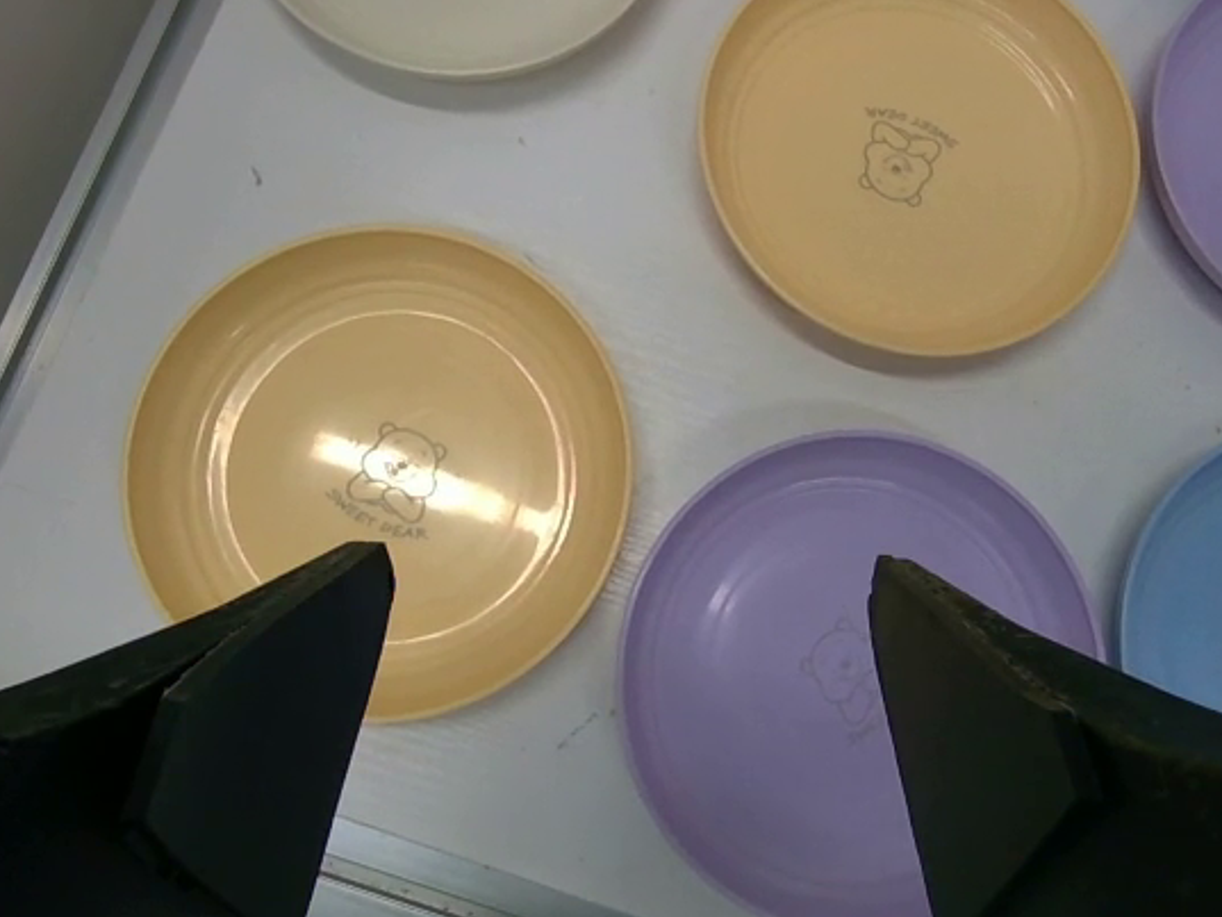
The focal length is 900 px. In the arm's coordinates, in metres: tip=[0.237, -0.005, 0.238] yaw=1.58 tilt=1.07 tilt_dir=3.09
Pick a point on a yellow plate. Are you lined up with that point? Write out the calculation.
Yellow plate: pixel (390, 385)
Where the gripper would land, going straight down: (593, 611)
Error right in the picture: about -0.087 m
Error up in the picture: about 0.094 m
Picture right, in the arm's axes = (cos(yaw), sin(yaw)) = (cos(1.58), sin(1.58)) = (-0.009, 1.000)
Picture up, in the arm's axes = (-sin(yaw), cos(yaw)) = (-1.000, -0.009)
Move = error right * picture right + error up * picture up = -0.087 * (-0.009, 1.000) + 0.094 * (-1.000, -0.009) = (-0.093, -0.088) m
New position = tip + move = (0.237, -0.005) + (-0.093, -0.088) = (0.144, -0.093) m
Length of the move = sqrt((-0.093)^2 + (-0.088)^2) = 0.128 m
Lined up (within 0.02 m)? 0.128 >= 0.02, so no
